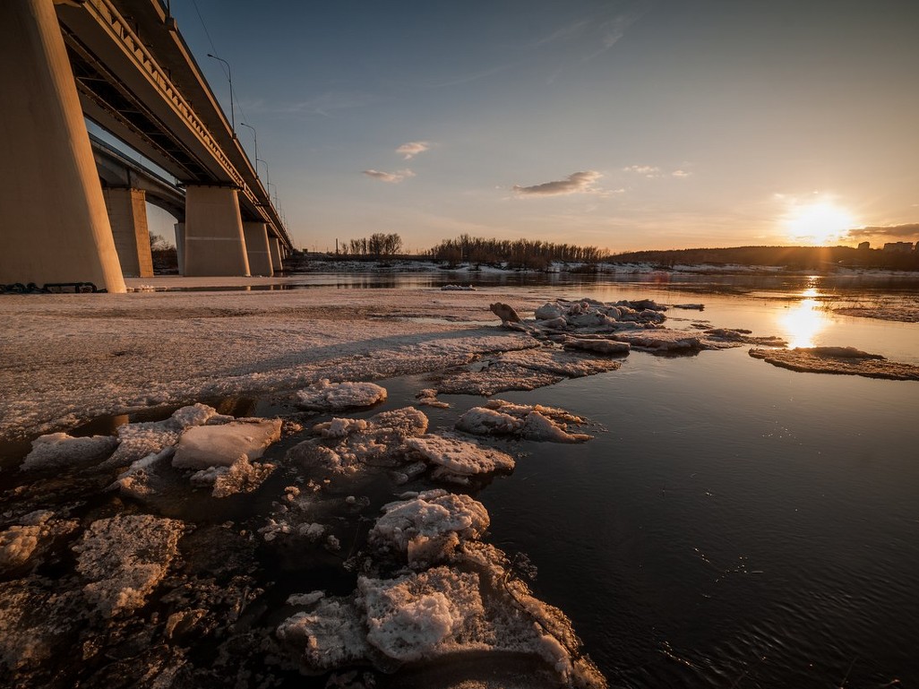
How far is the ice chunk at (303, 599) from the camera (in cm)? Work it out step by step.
Opposite edges: (285, 602), (325, 595)
Physical span ≈ 19.7 cm
Span in the image = √((325 - 285)² + (602 - 595)²) = 41 px
Focal length ≈ 390 px
Depth = focal length · physical span / span in the image = 390 · 19.7 / 41 = 187.4 cm
